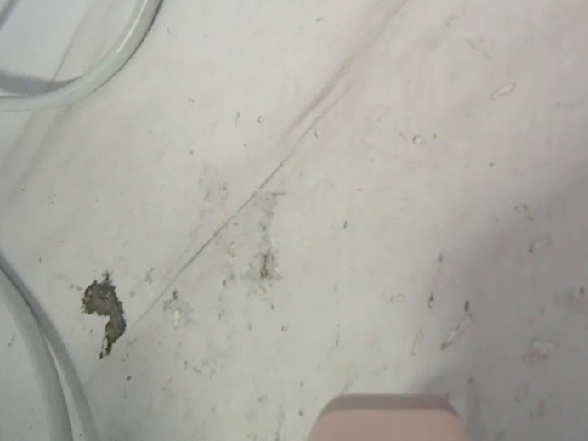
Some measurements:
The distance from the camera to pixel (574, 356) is 0.106 metres.
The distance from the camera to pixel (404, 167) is 0.137 metres.
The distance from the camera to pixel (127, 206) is 0.225 metres.
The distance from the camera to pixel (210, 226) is 0.190 metres.
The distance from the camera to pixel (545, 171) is 0.112 metres.
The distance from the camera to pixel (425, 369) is 0.130 metres.
